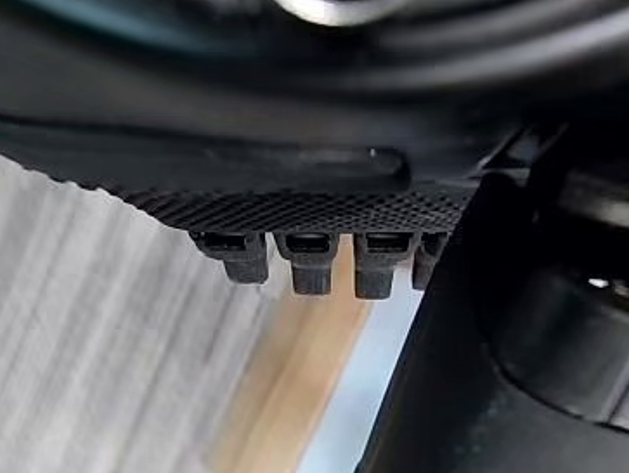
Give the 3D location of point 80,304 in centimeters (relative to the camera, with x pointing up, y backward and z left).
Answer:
(-9.3, -71.0, 30.8)

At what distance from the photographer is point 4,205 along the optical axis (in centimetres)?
63.0

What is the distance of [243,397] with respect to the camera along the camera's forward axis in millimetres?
880

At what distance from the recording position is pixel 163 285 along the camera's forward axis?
31.32 inches

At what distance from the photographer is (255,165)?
0.065m

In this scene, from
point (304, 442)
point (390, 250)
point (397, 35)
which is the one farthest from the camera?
point (304, 442)

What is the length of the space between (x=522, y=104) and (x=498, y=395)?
3.1 centimetres

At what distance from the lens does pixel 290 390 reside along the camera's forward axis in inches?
32.57

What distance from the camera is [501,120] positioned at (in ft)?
0.178

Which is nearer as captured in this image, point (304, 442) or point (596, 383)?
point (596, 383)

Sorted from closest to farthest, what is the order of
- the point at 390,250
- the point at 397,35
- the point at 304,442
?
the point at 397,35 < the point at 390,250 < the point at 304,442

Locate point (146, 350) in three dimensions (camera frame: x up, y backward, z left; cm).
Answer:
(-17.6, -79.6, 25.5)

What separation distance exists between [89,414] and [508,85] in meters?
0.826

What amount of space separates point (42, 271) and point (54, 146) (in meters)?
0.679

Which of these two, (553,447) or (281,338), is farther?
(281,338)

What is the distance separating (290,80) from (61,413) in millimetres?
796

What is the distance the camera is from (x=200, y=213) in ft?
0.352

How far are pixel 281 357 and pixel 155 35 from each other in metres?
0.848

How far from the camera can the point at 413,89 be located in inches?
2.01

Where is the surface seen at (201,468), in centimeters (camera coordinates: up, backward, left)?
(-42.5, -91.9, 20.7)

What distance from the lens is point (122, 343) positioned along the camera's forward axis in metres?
0.765

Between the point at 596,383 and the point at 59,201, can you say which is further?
the point at 59,201
